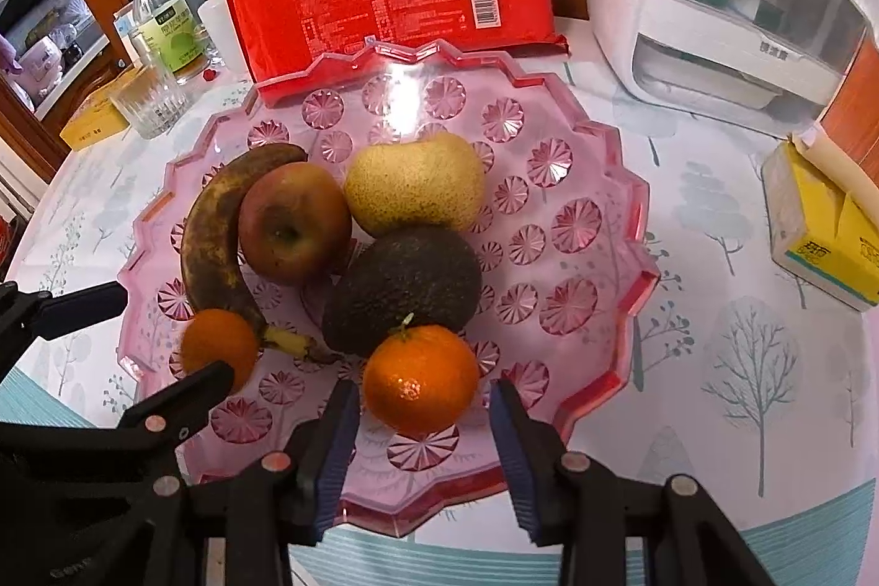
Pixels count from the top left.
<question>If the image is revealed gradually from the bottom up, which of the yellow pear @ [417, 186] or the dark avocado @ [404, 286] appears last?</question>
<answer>the yellow pear</answer>
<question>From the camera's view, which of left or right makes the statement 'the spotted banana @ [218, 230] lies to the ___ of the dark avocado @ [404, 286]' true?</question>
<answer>left</answer>
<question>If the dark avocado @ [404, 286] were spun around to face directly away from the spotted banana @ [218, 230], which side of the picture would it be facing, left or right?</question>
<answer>right</answer>
